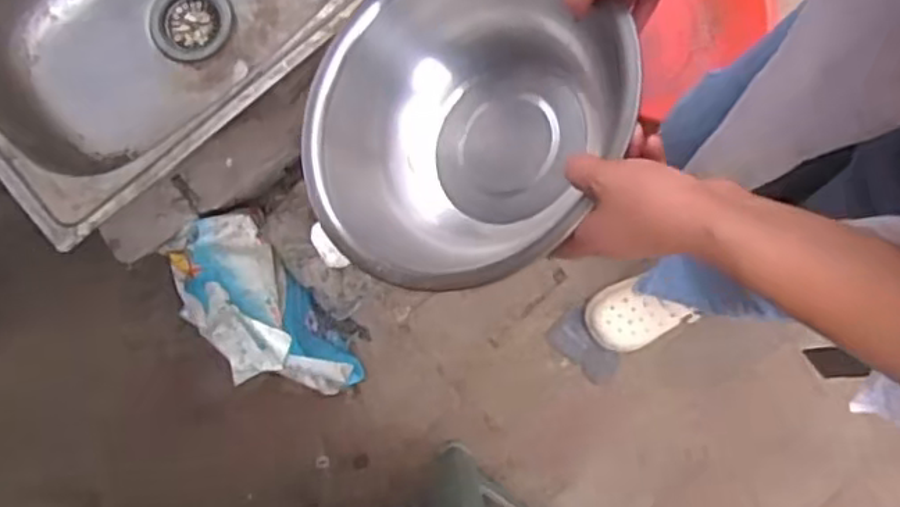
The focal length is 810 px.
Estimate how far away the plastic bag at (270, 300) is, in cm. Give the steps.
Edge pixels: (195, 221), (334, 395)
Actual size: about 32.9 cm
Apparent size = sqrt((334 - 195)^2 + (395 - 221)^2) = 223 px
Distance = focal length * actual size / apparent size = 810 * 32.9 / 223 = 119.5 cm
